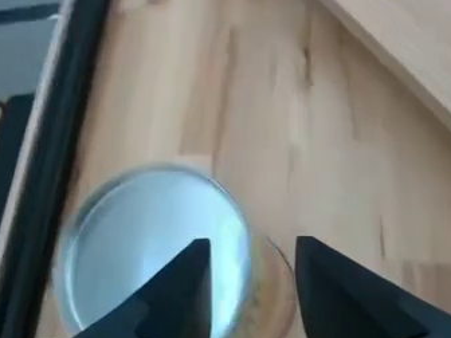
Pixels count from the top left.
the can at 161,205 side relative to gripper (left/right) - Left.
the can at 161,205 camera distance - 6 inches.
